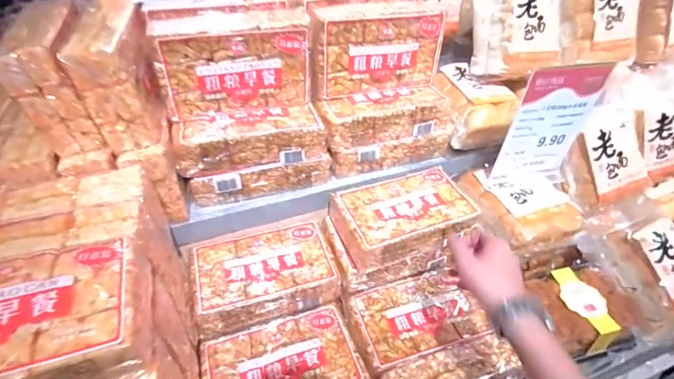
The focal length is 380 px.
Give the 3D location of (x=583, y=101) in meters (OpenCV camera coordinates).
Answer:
(0.394, -0.140, 0.600)

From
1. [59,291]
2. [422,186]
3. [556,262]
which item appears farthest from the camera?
[556,262]

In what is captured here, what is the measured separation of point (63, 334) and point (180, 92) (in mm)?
371

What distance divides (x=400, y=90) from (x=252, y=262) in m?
0.405

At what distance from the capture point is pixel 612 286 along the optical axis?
0.634 metres

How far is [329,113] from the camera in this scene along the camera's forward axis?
642mm

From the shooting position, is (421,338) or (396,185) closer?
(421,338)

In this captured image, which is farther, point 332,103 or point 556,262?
point 556,262

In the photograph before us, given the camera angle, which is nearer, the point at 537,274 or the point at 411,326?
the point at 411,326

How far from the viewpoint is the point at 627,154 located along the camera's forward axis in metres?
0.659

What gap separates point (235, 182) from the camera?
616 mm

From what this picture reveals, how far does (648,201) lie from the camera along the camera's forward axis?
74.6 cm

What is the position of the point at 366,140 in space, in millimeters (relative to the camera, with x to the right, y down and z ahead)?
(51, -87, 661)

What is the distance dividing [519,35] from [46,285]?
780mm

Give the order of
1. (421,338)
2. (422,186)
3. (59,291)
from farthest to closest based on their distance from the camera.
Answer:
(422,186) > (421,338) > (59,291)

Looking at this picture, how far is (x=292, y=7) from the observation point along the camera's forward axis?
0.619m

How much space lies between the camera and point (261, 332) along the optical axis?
0.603m

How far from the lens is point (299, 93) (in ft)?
2.092

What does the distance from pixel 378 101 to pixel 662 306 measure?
587 millimetres

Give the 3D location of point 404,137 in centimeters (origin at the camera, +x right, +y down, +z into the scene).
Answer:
(12.2, -9.5, 68.4)

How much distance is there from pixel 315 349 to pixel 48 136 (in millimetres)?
476

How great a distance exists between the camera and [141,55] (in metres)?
0.559

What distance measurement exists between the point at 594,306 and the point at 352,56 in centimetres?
56.8
